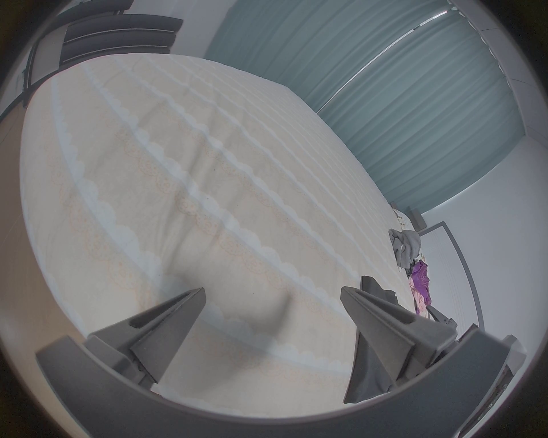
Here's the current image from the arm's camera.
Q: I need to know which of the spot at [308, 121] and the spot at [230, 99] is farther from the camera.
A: the spot at [308, 121]
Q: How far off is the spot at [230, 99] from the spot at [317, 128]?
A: 52.5cm
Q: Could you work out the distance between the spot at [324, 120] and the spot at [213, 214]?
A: 159.8cm
